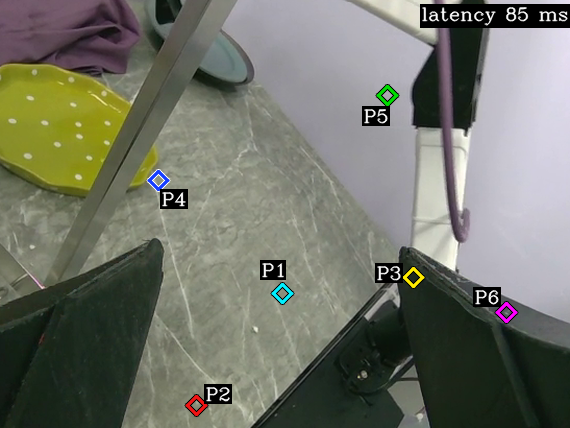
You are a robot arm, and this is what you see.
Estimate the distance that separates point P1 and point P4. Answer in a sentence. The actual distance between point P1 and point P4 is close to 219 millimeters.
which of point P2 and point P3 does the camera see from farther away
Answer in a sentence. Between point P2 and point P3, the more distant from the lens is point P2.
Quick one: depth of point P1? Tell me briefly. The camera depth at point P1 is 542 millimeters.
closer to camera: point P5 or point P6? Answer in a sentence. When point P5 and point P6 are compared by distance to the camera, the closer is point P6.
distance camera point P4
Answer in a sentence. The camera's distance to point P4 comes out to 528 millimeters.
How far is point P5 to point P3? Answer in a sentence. The 3D distance between point P5 and point P3 comes to 720 millimeters.
